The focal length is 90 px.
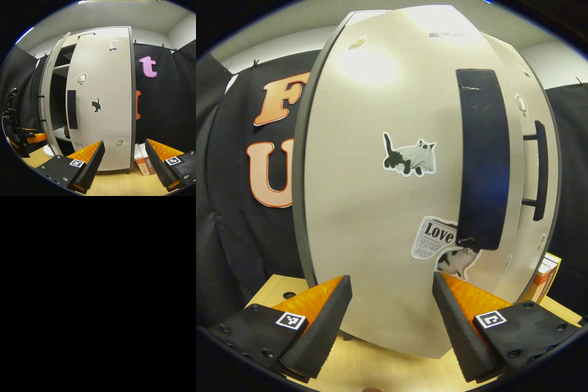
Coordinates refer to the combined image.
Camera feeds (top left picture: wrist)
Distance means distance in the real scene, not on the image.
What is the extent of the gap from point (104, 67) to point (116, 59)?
7.1cm

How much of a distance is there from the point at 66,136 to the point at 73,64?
1.460ft

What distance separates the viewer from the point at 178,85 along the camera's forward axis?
0.633 meters

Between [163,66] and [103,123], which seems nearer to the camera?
[103,123]

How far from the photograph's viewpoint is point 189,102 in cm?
50.3

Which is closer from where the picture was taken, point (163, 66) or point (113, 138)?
point (113, 138)

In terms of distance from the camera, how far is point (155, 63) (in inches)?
29.28

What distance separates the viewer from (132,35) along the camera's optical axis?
0.354 m

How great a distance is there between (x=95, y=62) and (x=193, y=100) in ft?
3.092

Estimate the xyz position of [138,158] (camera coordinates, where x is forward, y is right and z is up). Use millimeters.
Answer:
(286, 162, -324)

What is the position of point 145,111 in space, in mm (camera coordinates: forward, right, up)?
(719, 439, -143)

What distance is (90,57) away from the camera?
0.341 m

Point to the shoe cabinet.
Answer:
[100,98]

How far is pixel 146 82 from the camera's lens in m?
0.751

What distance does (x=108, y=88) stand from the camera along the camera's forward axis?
322 millimetres

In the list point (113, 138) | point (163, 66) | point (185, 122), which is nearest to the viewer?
point (113, 138)

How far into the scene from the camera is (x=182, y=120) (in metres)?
0.564

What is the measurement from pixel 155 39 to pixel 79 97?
179.7 cm
